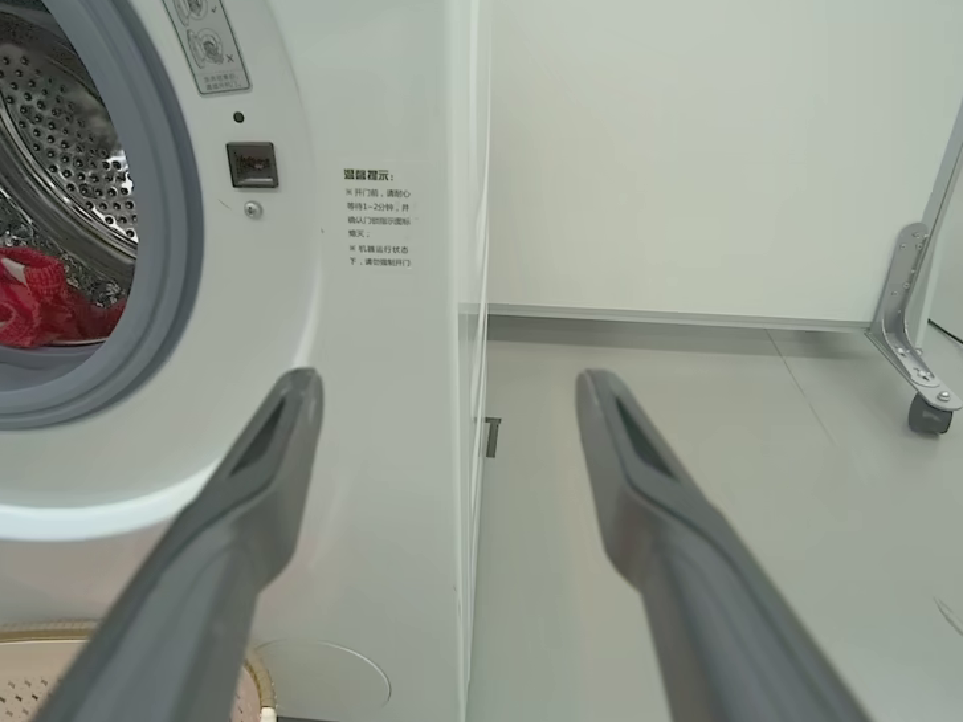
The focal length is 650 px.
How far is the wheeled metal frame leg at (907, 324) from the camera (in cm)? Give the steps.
Real size: about 23.3 cm
Endpoints: (894, 251), (926, 433)
Apparent size = sqrt((926 - 894)^2 + (433 - 251)^2) = 185 px
Distance from the camera = focal length * real size / apparent size = 650 * 23.3 / 185 = 81.9 cm
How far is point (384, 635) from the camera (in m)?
0.41
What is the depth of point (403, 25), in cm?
23.0
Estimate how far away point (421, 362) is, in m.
0.30
